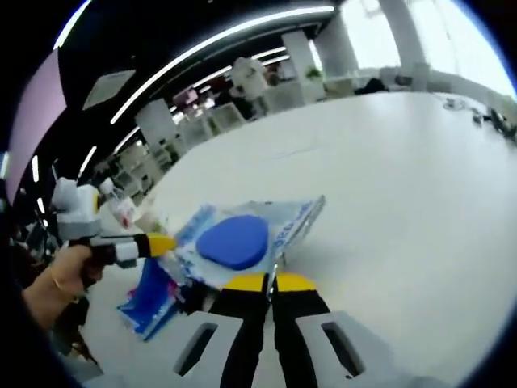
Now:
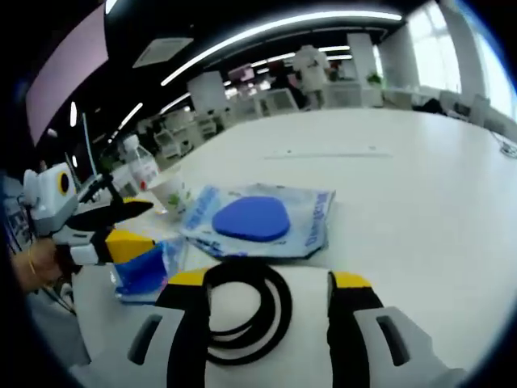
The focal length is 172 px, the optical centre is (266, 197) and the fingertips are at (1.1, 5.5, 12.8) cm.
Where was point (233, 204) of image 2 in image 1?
[214, 227]
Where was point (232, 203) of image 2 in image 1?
[213, 226]
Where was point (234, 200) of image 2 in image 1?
[217, 222]
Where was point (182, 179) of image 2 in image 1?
[159, 207]
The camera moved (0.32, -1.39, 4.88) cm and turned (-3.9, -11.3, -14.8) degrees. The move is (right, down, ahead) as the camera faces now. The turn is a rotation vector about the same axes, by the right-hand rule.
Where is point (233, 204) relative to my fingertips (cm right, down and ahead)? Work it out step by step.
Match in image 1: (214, 227)
Lens distortion: too large to triangulate
Depth ≈ 25.3 cm
Right of the camera = (x − centre x) × depth ÷ focal length = (233 − 266) × 25.3 ÷ 172 = -4.9 cm
Down from the camera = (y − centre y) × depth ÷ focal length = (204 − 197) × 25.3 ÷ 172 = 1.0 cm
From the fingertips = (right, down, depth) − fingertips = (-4.9, 1.0, 25.3) − (1.1, 5.5, 12.8) = (-6.0, -4.5, 12.5) cm
Is that point where the fingertips would close? no
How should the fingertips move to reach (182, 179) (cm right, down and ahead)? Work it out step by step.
Match in image 1: (159, 207)
Lens distortion: too large to triangulate
Depth ≈ 26.4 cm
Right of the camera ≈ -14.2 cm
Down from the camera ≈ -3.1 cm
From the fingertips = (right, down, depth) − fingertips = (-14.2, -3.1, 26.4) − (1.1, 5.5, 12.8) = (-15.3, -8.6, 13.6) cm
Is that point where the fingertips would close? no
